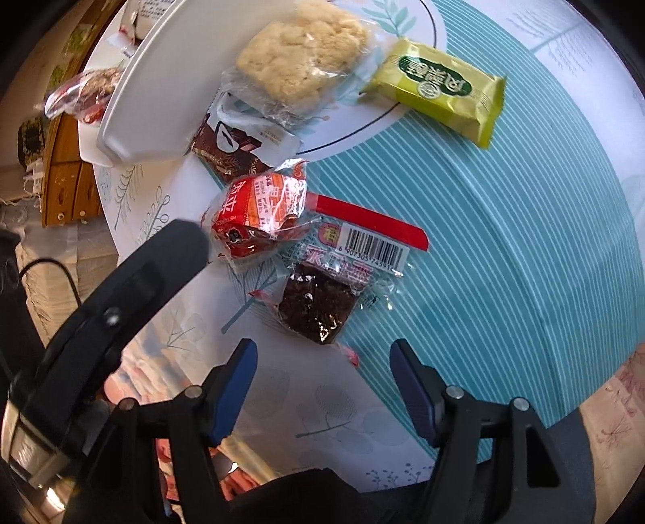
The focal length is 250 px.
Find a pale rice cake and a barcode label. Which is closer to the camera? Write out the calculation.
Pale rice cake: pixel (300, 68), depth ≈ 8.8 cm
Barcode label: pixel (373, 247), depth ≈ 12.4 cm
Depths: 8.8 < 12.4
Answer: pale rice cake
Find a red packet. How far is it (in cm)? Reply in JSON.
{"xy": [258, 219], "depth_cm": 11.1}
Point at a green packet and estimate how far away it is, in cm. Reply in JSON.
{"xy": [439, 88], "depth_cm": 8.0}
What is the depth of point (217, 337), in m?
0.19
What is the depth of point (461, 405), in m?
0.06
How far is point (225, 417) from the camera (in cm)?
7.1
